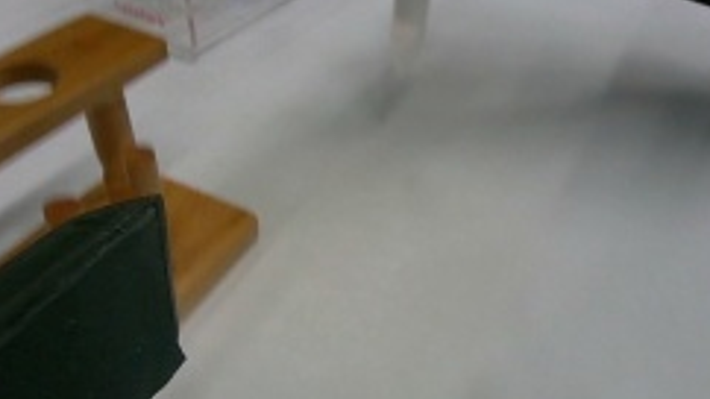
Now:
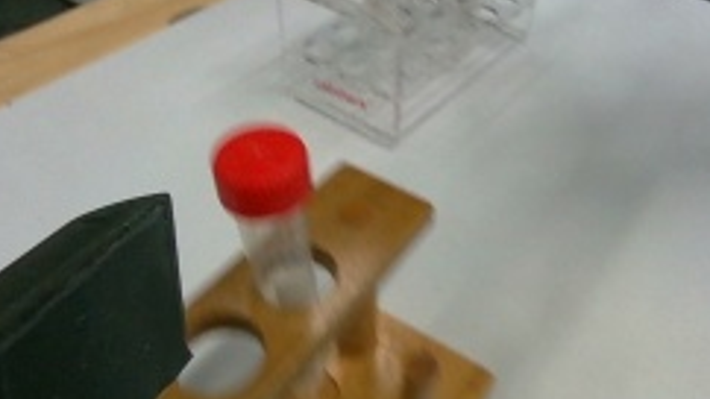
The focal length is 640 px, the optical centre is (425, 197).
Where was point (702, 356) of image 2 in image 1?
[456, 203]
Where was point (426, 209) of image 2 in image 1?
[160, 45]
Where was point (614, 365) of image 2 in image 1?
[376, 213]
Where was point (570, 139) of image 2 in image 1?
[364, 52]
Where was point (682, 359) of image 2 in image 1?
[437, 206]
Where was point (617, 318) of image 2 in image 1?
[385, 179]
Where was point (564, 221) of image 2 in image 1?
[348, 112]
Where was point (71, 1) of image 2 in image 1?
out of view
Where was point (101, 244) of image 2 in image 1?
on the gripper
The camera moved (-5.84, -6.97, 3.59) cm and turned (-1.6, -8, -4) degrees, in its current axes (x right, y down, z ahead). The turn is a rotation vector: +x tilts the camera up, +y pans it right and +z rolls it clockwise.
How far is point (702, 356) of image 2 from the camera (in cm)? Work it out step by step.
In image 1: (456, 203)
Lens distortion: small
With the camera's turn undone = (456, 203) rotated by (1.6, 8, 4) degrees = (547, 190)
Parallax in y = 190 - 356 = -166 px
Pixels from centre = 190 - 197 = -7 px
Depth = (focal length · move down - pixels from centre · move ahead) / parallax = (640 · (-6.97) - (-7) · 3.59) / (-166) = (-4460.8 - (-25.13)) / (-166) = -4435.67 / (-166) = 26.7 cm
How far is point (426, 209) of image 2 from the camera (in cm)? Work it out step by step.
In image 1: (160, 45)
Lens distortion: small
With the camera's turn undone = (160, 45) rotated by (1.6, 8, 4) degrees = (269, 19)
Parallax in y = 19 - 209 = -190 px
Pixels from centre = 19 - 197 = -178 px
Depth = (focal length · move down - pixels from centre · move ahead) / parallax = (640 · (-6.97) - (-178) · 3.59) / (-190) = (-4460.8 - (-639.02)) / (-190) = -3821.78 / (-190) = 20.1 cm
